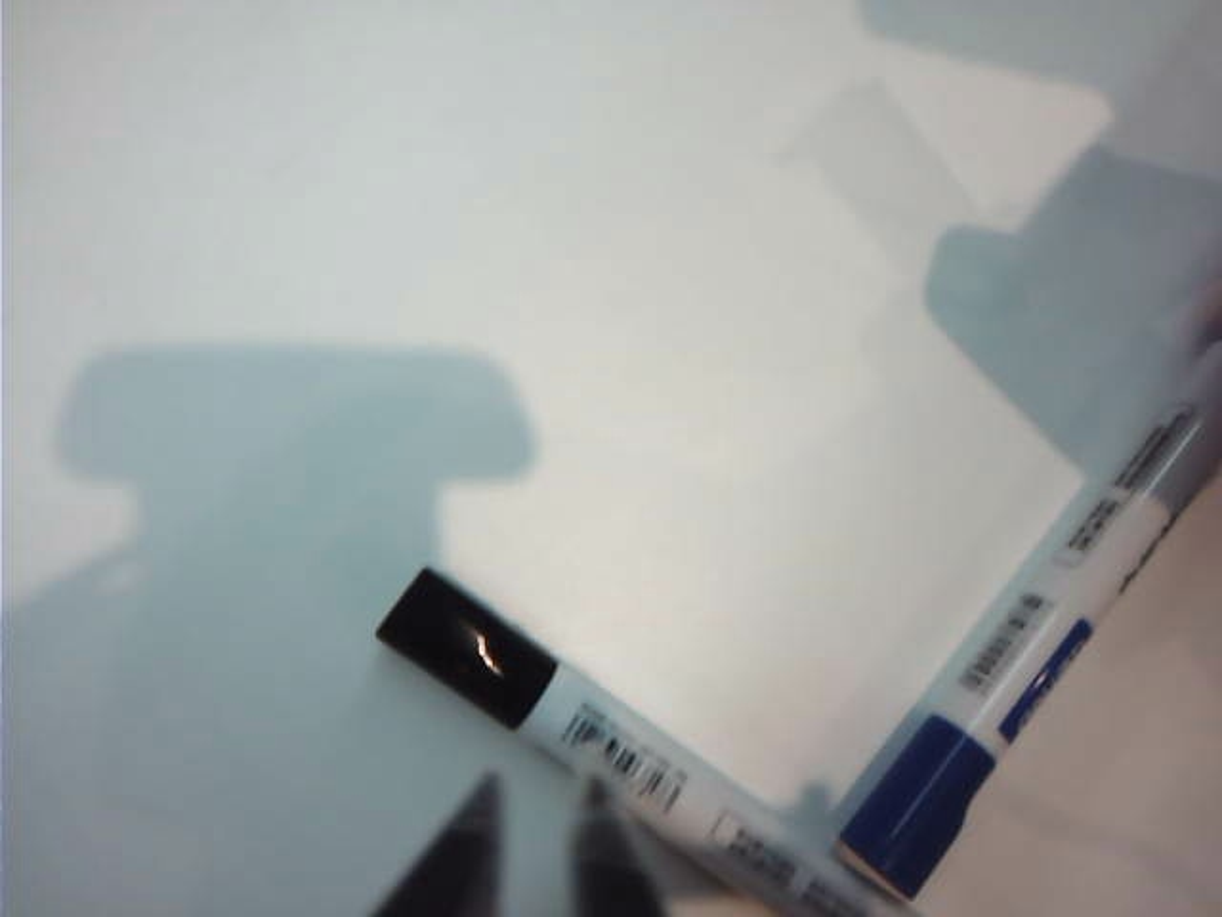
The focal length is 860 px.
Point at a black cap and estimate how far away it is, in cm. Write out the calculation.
Position in the image: (434, 625)
Edge pixels: (399, 600), (539, 696)
Size in pixels = sqrt((539 - 399)**2 + (696 - 600)**2) = 170 px
Real size ~ 3.1 cm
Distance from the camera = focal length * real size / size in pixels = 860 * 3.1 / 170 = 15.7 cm
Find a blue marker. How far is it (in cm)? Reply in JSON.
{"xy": [909, 816], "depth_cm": 16.4}
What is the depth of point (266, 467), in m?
0.16
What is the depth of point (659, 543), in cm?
17.3
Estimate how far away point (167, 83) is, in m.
0.17
